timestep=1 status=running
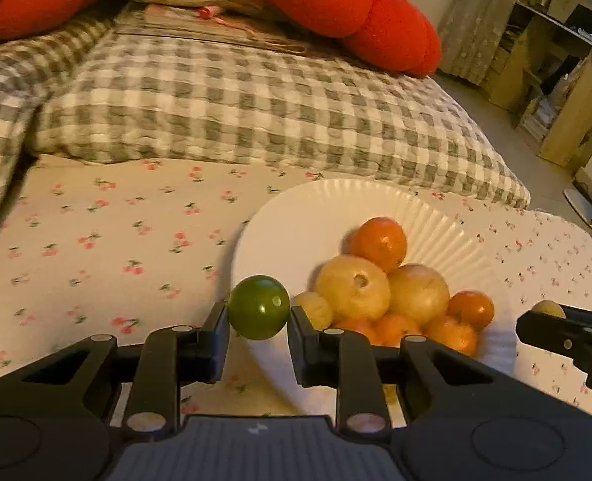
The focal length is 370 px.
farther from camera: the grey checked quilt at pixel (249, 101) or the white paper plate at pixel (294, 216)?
grey checked quilt
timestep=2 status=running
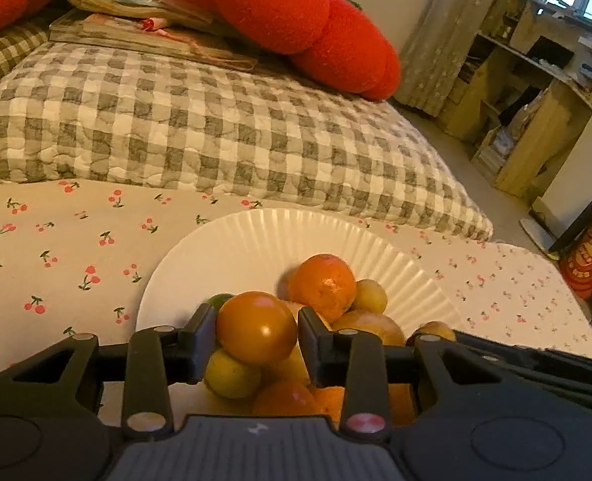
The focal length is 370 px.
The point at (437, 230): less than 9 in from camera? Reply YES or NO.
NO
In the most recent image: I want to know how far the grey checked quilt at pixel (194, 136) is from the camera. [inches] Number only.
11.2
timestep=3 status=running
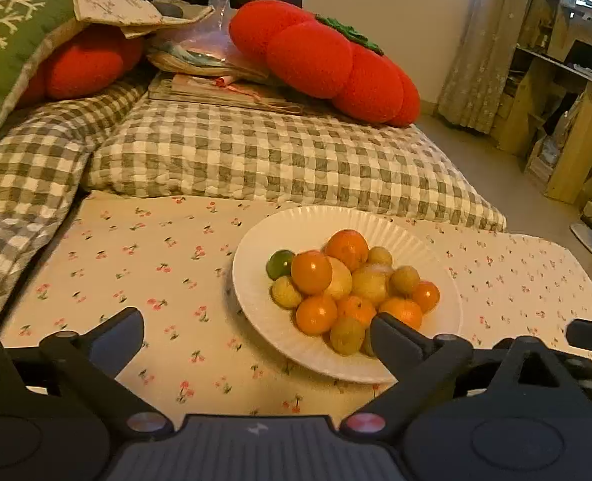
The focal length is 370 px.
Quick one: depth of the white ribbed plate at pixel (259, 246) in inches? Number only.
13.4
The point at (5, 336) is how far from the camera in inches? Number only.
9.3
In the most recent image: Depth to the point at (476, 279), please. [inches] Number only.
17.1
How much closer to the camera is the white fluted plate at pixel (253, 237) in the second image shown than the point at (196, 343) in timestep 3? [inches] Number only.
1.9
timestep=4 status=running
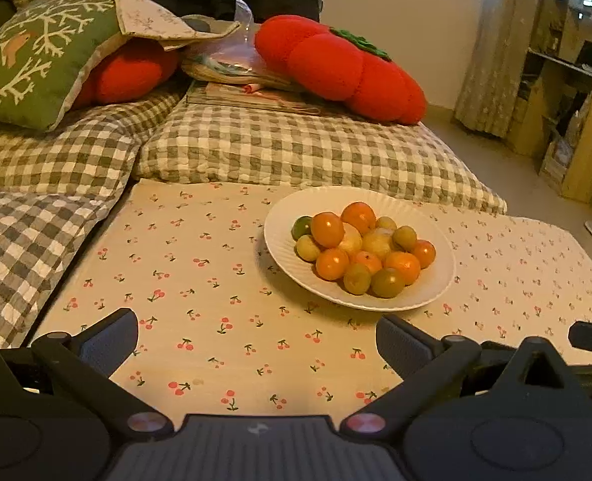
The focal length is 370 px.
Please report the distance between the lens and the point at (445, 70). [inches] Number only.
86.3
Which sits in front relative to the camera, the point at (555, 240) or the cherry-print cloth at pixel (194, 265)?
cherry-print cloth at pixel (194, 265)
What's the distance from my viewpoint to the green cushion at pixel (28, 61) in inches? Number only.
15.5
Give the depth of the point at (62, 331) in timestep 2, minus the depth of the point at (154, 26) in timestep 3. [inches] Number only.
-12.2
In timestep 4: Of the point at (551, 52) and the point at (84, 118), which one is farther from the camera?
point at (551, 52)
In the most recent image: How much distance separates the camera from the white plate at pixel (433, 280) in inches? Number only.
14.3
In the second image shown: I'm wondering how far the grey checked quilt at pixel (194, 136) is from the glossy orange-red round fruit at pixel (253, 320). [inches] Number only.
7.4
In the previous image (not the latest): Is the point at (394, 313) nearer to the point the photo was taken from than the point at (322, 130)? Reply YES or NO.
YES
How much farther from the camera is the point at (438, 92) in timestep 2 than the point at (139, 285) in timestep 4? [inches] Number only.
68.5
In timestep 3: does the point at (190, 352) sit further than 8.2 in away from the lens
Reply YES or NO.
YES
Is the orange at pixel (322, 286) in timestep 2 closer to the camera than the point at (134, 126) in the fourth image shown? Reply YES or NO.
YES
